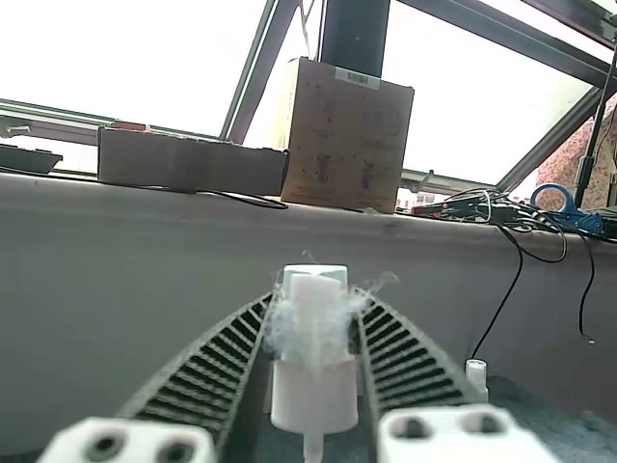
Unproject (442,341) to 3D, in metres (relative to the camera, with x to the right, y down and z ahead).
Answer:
(0.221, 0.183, 0.719)

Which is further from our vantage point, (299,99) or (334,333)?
(299,99)

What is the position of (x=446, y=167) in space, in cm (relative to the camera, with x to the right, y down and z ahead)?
(50.5, -23.4, 159.9)

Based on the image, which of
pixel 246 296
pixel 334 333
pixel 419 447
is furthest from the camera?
pixel 246 296

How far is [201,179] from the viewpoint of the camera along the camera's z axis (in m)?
0.455

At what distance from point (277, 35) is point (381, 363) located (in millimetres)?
918

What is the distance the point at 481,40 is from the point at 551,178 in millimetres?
852

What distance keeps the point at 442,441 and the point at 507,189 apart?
1900 millimetres

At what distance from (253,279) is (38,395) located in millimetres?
241

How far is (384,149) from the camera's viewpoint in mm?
654

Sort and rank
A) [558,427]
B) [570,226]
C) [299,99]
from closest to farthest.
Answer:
1. [299,99]
2. [558,427]
3. [570,226]

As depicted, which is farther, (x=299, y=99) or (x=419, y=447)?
(x=299, y=99)

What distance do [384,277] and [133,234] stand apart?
13.87 inches

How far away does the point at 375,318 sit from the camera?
0.383 feet

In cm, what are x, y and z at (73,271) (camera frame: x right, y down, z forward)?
(-22.7, 3.9, 42.1)

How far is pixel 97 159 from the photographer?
0.418 m

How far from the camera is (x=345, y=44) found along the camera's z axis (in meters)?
0.745

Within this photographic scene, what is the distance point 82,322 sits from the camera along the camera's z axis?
43.2 centimetres

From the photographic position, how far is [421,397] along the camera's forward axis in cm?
8.9

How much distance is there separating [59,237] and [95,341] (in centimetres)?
11.2

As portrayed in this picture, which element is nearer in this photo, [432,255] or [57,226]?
[57,226]

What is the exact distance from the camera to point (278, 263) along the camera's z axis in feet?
1.758

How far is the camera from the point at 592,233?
0.948m
